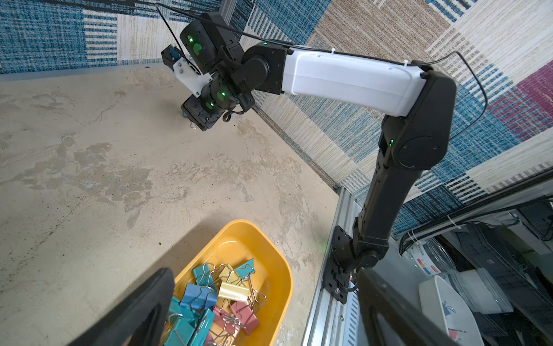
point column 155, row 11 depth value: 51.2 cm.
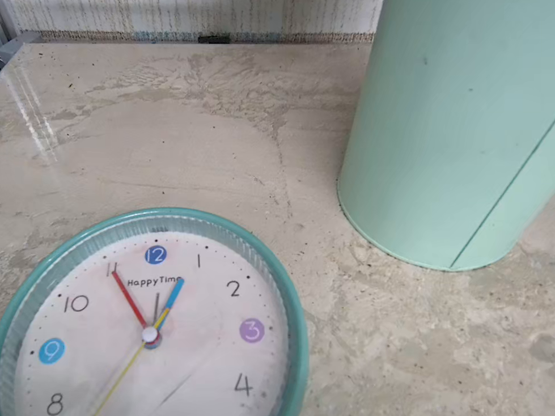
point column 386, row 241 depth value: 21.0 cm.
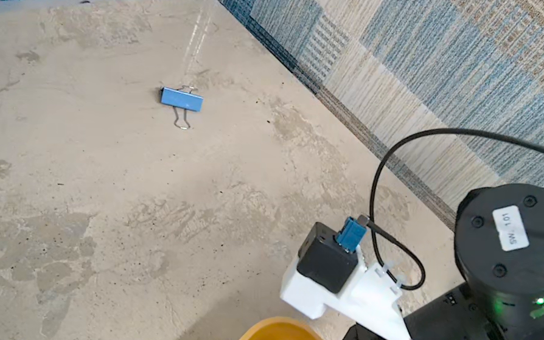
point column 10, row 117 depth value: 46.8 cm.
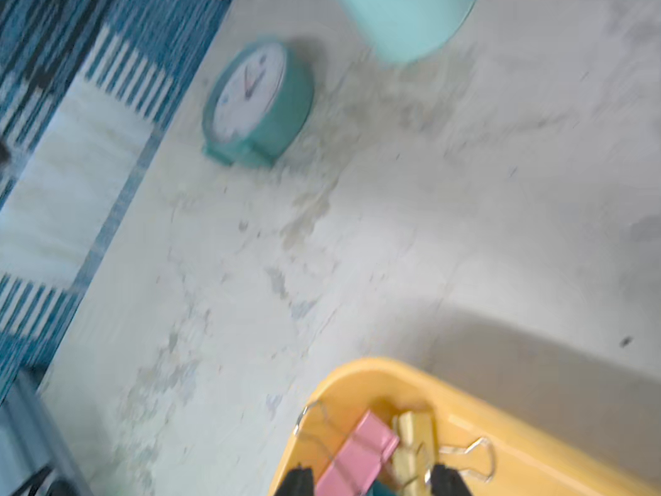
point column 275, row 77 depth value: 41.5 cm.
